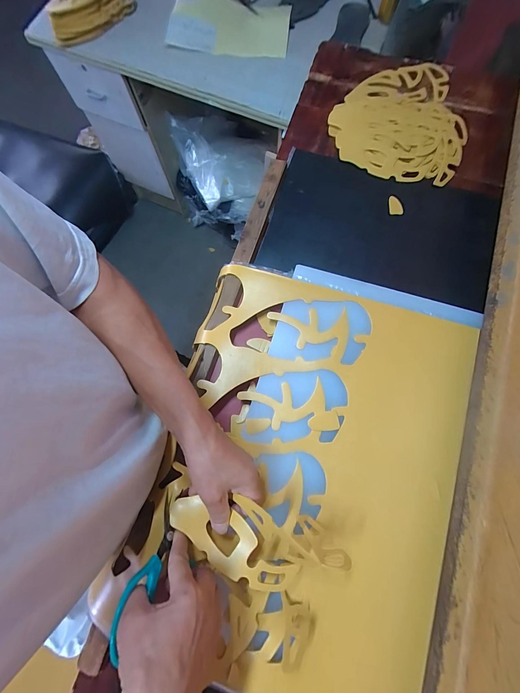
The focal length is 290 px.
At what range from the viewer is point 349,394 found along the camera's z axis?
447mm

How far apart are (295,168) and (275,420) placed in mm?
493

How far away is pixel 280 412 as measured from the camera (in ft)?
1.45

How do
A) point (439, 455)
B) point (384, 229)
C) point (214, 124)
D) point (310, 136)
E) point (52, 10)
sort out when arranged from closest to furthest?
point (439, 455)
point (384, 229)
point (310, 136)
point (52, 10)
point (214, 124)

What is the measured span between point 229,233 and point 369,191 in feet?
3.42

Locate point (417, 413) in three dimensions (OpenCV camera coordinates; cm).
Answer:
(24.0, 10.2, 44.2)

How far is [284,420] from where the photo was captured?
0.44 metres

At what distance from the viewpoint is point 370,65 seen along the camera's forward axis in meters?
0.62

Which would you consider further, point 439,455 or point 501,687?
point 439,455

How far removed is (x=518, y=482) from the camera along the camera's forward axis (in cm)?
32.6

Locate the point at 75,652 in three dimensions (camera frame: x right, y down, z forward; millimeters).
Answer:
(-406, 675, 636)

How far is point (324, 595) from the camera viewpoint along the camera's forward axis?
0.38 m

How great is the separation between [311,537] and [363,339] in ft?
0.97

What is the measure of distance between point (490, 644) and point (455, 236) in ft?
1.85

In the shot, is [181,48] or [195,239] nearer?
[181,48]

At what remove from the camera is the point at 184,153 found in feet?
3.95

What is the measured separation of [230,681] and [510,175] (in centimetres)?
83.5

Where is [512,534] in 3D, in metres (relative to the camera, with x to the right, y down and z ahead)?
(0.275, 0.205, 0.314)

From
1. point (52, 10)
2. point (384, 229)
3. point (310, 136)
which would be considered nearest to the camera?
point (384, 229)

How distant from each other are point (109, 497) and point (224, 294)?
1.121 ft

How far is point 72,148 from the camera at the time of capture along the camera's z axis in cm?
147.9

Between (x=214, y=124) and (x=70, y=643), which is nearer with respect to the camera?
(x=70, y=643)

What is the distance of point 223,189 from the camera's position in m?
1.19
